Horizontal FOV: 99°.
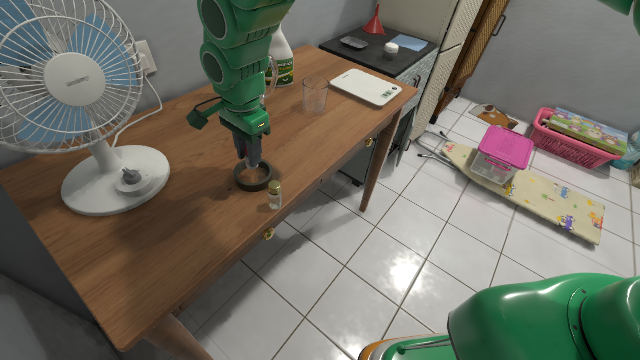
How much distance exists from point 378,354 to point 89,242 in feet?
2.837

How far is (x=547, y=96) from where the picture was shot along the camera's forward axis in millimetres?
2169

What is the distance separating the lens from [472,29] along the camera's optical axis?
171.2cm

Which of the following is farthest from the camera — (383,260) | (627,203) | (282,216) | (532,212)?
(627,203)

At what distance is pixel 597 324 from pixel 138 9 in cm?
106.0

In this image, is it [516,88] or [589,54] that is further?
[516,88]

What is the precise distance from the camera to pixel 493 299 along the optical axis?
1.320 feet

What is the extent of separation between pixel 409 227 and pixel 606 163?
70.24 inches

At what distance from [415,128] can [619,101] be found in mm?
1482

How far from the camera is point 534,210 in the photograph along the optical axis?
160.4cm

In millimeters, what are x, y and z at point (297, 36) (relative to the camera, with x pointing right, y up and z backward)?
(-96, 613, -1171)

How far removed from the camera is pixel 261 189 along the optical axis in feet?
2.086

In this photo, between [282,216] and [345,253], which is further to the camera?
[345,253]

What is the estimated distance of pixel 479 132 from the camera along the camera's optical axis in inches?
86.82

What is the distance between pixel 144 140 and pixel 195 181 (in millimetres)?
218

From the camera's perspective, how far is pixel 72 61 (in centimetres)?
39.7

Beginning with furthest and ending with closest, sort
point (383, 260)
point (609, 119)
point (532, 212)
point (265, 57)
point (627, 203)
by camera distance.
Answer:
point (609, 119) > point (627, 203) > point (532, 212) > point (383, 260) > point (265, 57)

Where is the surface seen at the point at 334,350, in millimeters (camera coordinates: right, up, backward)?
(58, -680, -1092)

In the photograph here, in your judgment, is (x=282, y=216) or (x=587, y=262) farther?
(x=587, y=262)

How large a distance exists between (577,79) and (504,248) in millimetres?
1514

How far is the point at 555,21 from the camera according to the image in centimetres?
191.3

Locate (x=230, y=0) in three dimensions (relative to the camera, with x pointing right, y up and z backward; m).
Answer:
(-0.106, 0.212, -0.323)

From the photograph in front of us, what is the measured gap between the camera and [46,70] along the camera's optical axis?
376 mm
